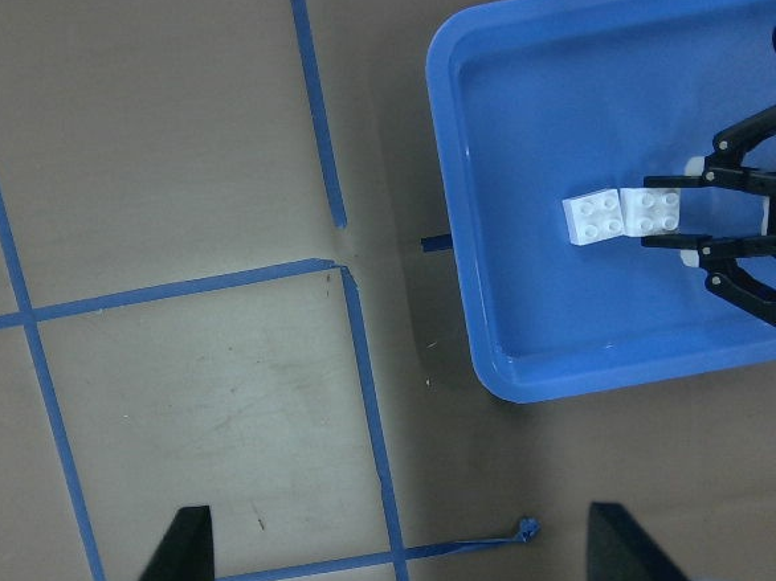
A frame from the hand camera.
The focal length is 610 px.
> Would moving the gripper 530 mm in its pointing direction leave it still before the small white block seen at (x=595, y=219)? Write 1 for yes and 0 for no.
0
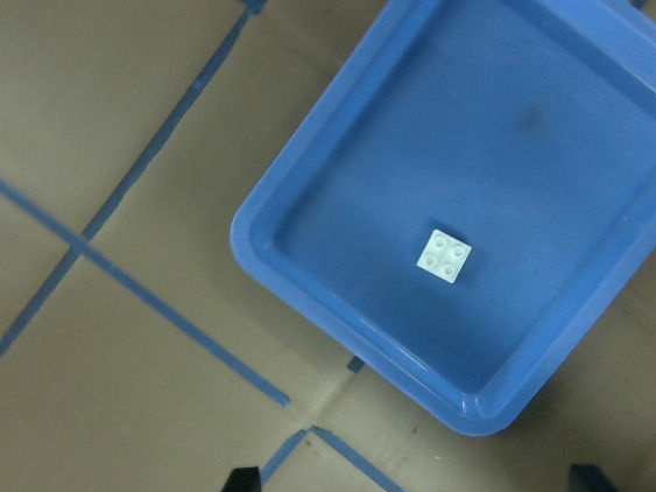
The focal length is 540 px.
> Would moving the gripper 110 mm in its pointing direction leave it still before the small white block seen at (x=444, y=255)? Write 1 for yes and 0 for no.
1
